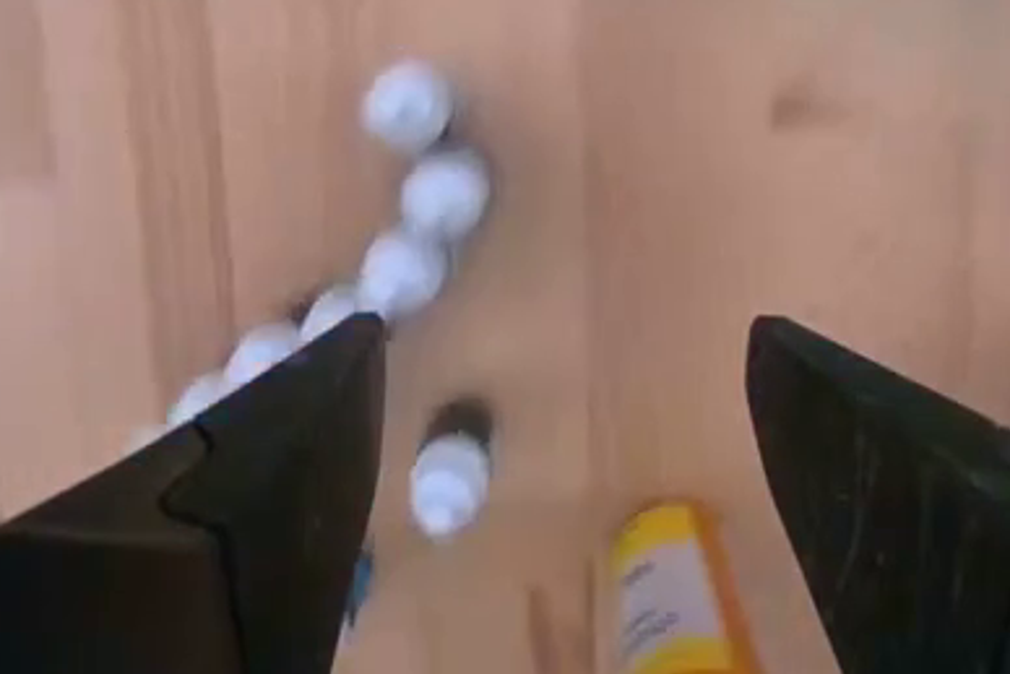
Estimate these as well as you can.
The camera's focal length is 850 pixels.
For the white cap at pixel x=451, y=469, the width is 17 mm.
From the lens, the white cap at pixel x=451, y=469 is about 189 mm away.
